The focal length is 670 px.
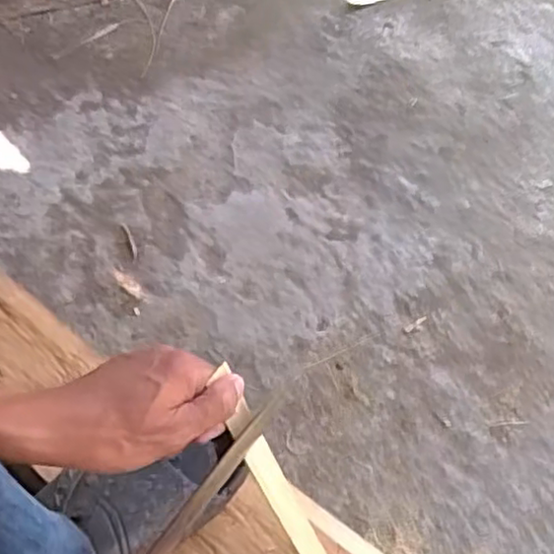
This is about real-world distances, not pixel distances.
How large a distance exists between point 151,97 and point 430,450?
0.61 meters

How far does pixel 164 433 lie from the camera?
38.8 cm

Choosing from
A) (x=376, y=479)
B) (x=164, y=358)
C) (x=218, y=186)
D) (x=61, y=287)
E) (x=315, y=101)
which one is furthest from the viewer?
(x=315, y=101)

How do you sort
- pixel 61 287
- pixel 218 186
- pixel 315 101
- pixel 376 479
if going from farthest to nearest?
1. pixel 315 101
2. pixel 218 186
3. pixel 61 287
4. pixel 376 479

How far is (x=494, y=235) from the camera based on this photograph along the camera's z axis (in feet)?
2.65

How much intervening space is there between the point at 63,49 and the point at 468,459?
2.659 ft

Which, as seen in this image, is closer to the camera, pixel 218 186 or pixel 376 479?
pixel 376 479

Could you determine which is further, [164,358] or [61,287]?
[61,287]

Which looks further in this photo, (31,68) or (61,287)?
(31,68)

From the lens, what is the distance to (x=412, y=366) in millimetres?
714

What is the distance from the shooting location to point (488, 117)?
3.059 ft

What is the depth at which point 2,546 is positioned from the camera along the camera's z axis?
0.32 meters

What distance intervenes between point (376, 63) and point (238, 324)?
488 millimetres

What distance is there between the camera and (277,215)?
0.84 meters

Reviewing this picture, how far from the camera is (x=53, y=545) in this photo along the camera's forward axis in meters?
0.36

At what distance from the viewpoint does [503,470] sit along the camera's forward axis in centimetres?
64.7

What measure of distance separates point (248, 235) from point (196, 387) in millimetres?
424

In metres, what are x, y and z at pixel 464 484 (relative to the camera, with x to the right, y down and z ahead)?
(0.184, 0.203, 0.641)

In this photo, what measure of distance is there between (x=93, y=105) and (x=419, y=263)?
0.50 meters

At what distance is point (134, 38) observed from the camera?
101.5cm

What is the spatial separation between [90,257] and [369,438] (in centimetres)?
38.2

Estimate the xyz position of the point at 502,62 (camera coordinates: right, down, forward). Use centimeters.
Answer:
(34.2, -32.4, 99.4)

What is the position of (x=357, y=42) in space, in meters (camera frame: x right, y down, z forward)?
(0.126, -0.362, 1.030)
